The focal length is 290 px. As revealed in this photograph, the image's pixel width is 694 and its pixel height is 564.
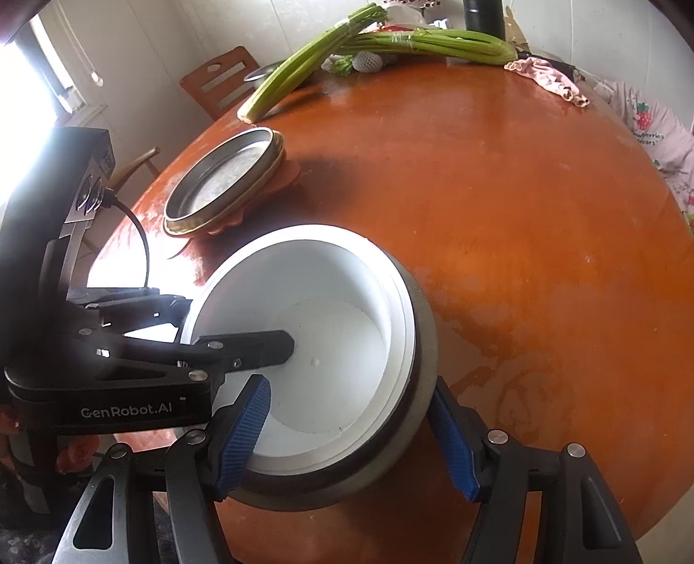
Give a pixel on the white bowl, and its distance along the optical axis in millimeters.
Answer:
[325,339], 147 millimeters

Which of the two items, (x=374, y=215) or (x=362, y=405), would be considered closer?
(x=362, y=405)

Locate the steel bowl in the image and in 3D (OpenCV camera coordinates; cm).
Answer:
(423, 353), at (2.8, 2.6, 10.0)

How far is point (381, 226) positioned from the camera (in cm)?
21.5

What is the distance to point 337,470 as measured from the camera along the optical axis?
8.4 cm

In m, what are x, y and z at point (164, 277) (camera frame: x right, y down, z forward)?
(-0.192, -0.008, 0.256)

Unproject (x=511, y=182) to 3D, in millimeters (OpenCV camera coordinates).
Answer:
(146, -92, 213)

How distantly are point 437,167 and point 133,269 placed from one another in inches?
14.48

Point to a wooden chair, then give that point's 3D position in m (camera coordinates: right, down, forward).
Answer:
(219, 81), at (-0.548, -0.887, 0.927)

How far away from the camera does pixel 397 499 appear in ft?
0.366

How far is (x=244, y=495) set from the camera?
0.268 ft

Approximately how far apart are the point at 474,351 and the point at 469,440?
0.085 meters

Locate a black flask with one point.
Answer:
(483, 6)

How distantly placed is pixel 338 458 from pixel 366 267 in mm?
75

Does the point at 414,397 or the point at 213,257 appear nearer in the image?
the point at 414,397

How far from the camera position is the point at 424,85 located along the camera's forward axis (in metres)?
0.380

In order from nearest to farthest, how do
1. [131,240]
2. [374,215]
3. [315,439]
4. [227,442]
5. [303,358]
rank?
1. [227,442]
2. [315,439]
3. [303,358]
4. [374,215]
5. [131,240]

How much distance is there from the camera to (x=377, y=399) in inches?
3.44

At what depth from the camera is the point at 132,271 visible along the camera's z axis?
0.286 meters

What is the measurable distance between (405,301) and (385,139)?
0.829 feet

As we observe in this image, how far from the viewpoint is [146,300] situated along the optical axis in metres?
0.139
